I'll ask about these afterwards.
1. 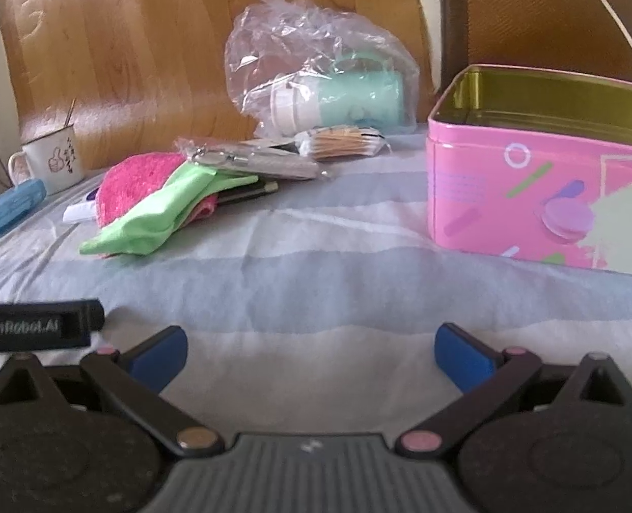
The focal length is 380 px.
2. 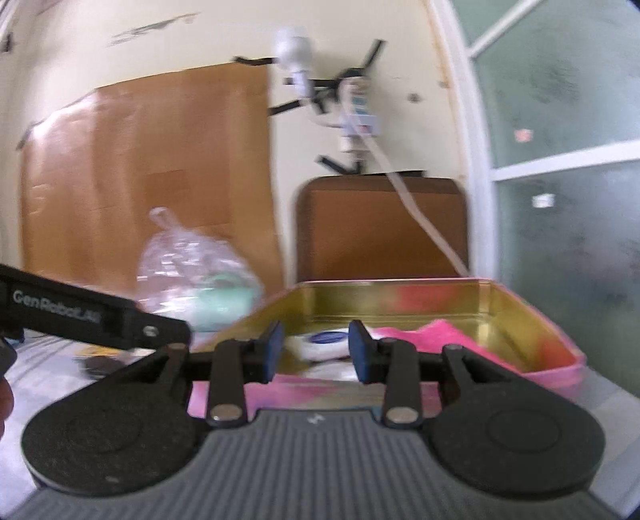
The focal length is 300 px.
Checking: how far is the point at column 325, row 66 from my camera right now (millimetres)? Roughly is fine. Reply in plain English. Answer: I'd estimate 473 millimetres.
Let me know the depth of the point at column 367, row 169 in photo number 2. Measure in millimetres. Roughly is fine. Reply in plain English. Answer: Roughly 516 millimetres from the viewpoint.
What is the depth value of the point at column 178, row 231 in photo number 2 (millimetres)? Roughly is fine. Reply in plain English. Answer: I'd estimate 473 millimetres.
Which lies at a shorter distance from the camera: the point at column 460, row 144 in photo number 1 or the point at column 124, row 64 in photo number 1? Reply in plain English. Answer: I'd say the point at column 460, row 144 in photo number 1.
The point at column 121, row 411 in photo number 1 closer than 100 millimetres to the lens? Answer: yes
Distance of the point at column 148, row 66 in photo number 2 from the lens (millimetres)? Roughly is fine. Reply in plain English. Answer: About 449 millimetres.
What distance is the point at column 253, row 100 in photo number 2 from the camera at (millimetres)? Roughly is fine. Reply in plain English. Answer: Approximately 471 millimetres.
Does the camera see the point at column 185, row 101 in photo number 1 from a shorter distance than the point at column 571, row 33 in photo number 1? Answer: no
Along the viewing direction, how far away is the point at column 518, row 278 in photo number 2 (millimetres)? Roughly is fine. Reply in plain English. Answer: Estimated at 466 millimetres.
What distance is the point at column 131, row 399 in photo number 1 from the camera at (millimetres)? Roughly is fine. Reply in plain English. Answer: Estimated at 69 millimetres.
